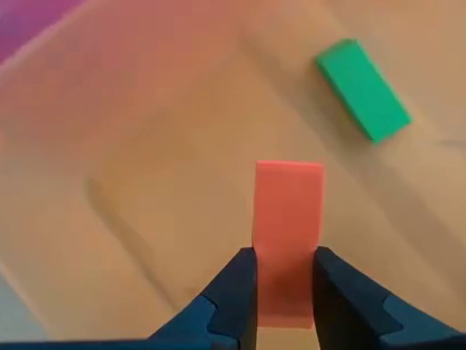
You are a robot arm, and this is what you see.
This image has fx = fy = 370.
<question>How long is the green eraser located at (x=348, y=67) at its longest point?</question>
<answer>4.7 centimetres</answer>
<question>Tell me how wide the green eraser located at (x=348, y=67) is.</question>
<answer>2.0 centimetres</answer>
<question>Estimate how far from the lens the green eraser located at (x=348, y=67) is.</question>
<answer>16.1 centimetres</answer>
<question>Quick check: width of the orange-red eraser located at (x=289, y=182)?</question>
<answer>1.7 centimetres</answer>
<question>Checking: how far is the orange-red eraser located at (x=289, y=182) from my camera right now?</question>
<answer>9.7 centimetres</answer>
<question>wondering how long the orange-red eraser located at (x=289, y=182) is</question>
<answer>4.5 centimetres</answer>
